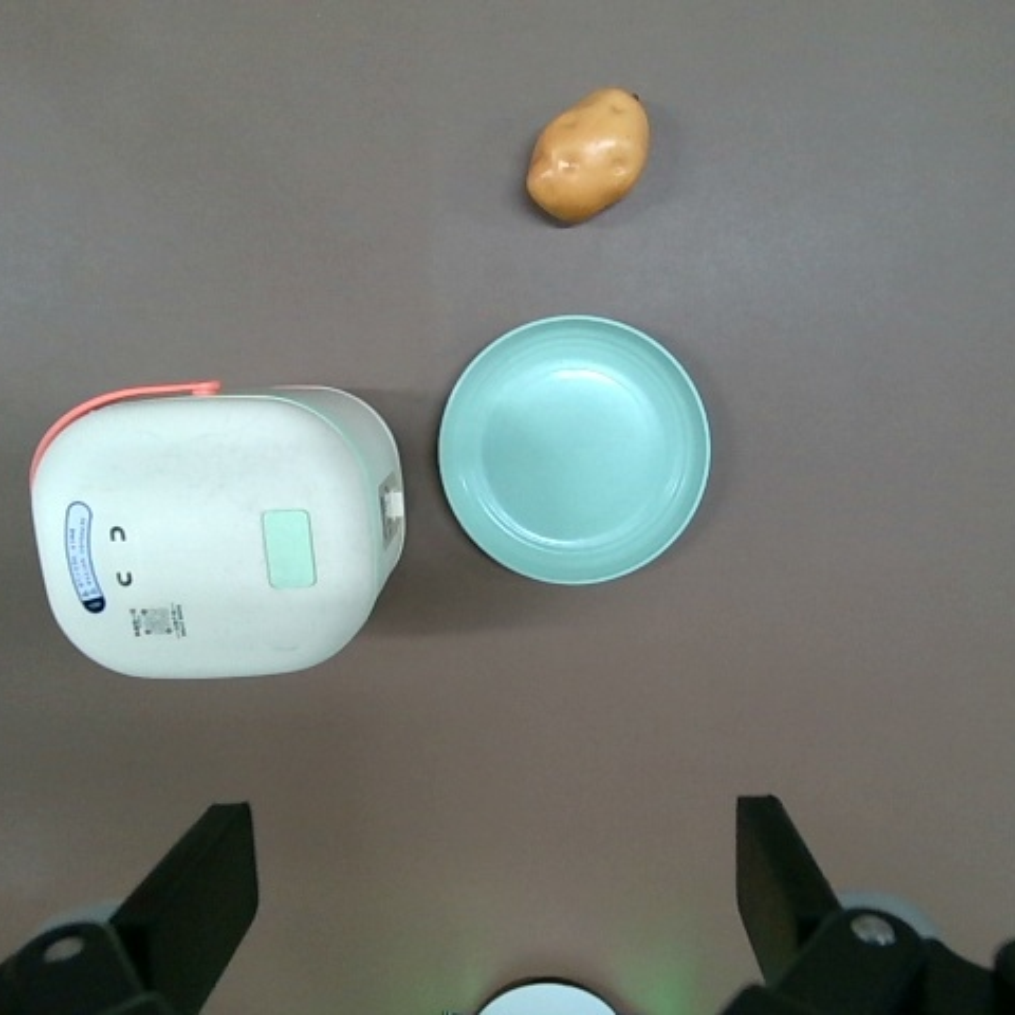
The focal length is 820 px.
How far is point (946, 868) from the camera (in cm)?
69.9
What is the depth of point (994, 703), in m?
0.67
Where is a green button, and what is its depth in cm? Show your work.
Position in the image: (288, 550)
Edges: (285, 511), (293, 587)
Apparent size = √((293 − 285)² + (587 − 511)²) = 76 px
Physical size ≈ 4.2 cm
Distance = focal length × physical size ÷ apparent size = 820 × 4.2 ÷ 76 = 45.3 cm
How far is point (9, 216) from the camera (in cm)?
58.6
